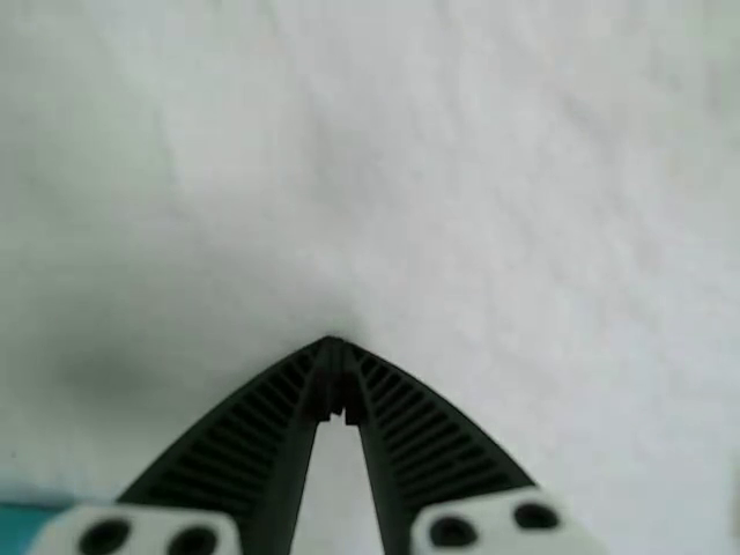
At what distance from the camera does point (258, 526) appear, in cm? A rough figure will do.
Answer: I'd estimate 8 cm.
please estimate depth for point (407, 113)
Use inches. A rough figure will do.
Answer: Looks like 4 in.
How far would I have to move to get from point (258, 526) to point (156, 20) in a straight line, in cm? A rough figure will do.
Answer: The distance is about 9 cm.
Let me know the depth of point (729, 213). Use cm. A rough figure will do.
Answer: 11 cm or so.
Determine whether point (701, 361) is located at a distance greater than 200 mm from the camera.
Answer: No.
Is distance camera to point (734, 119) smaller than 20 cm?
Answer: Yes.
